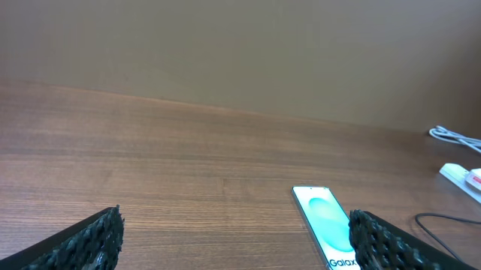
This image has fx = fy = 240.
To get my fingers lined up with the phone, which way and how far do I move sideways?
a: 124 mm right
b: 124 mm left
a
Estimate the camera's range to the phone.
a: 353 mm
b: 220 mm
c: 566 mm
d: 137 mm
a
